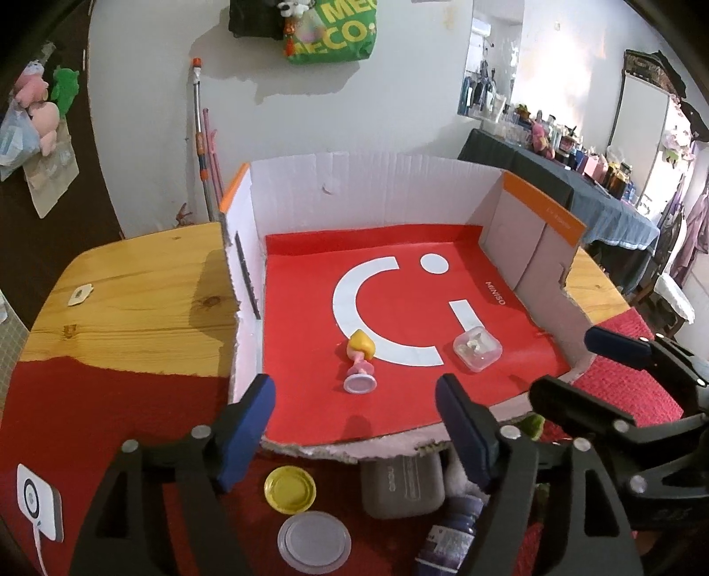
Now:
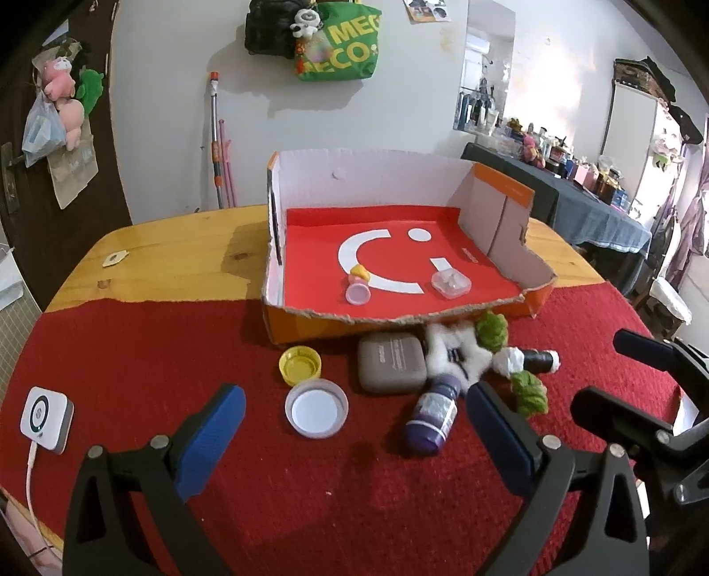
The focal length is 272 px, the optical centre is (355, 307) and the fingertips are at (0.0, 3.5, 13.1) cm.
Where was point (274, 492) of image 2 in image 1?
out of view
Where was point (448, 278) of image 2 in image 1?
[474, 339]
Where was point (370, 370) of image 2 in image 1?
[377, 499]
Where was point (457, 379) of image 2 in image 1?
[480, 502]
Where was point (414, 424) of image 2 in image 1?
[427, 565]
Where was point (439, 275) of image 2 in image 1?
[463, 337]
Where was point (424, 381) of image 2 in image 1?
[441, 503]
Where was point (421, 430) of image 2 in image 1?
[434, 573]
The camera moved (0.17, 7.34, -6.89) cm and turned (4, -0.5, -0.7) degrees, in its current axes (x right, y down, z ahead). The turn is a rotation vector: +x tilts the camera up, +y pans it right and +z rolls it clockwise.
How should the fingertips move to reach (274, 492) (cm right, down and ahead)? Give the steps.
Match in image 1: out of view, so can't triangulate
Depth ≈ 13.1 cm
Right of the camera ≈ -4.9 cm
Down from the camera ≈ 11.2 cm
From the fingertips = (right, down, depth) - fingertips = (-4.9, 11.2, 13.1) - (0.0, 3.5, 13.1) = (-4.9, 7.7, 0.0) cm
Between the fingers? no
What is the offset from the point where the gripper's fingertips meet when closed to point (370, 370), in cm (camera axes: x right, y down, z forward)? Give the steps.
Match in image 1: (377, 499)
Lens distortion: too large to triangulate
Depth ≈ 18.3 cm
Right of the camera = (x - centre x) · depth / focal length = (370 - 355) · 18.3 / 272 = 1.0 cm
Down from the camera = (y - centre y) · depth / focal length = (370 - 307) · 18.3 / 272 = 4.2 cm
From the fingertips = (right, down, depth) - fingertips = (1.0, 4.2, 18.3) - (0.0, 3.5, 13.1) = (1.0, 0.7, 5.2) cm
Between the fingers? no
